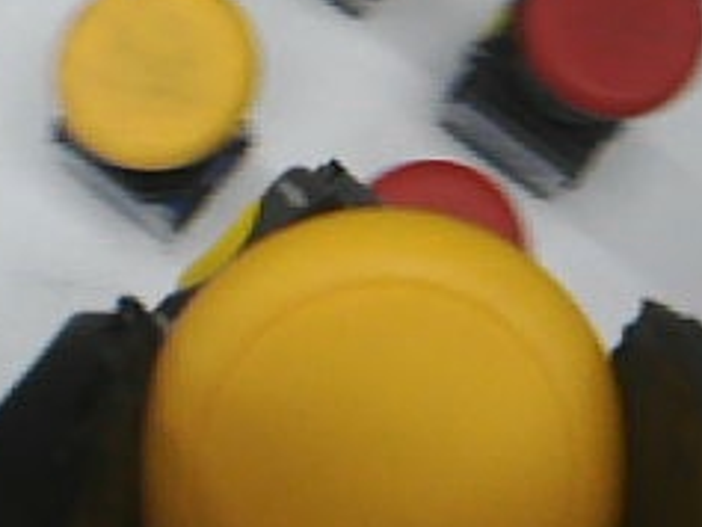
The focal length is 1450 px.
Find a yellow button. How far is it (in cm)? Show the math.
Position in the image: (386, 436)
Opposite edges: (146, 464), (620, 464)
Size in the image = 620 − 146 = 474 px
True size ≈ 3.8 cm
Distance from the camera = focal length × true size / size in the image = 1450 × 3.8 / 474 = 11.6 cm
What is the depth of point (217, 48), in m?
0.270
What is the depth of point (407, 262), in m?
0.117
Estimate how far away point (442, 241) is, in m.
0.119
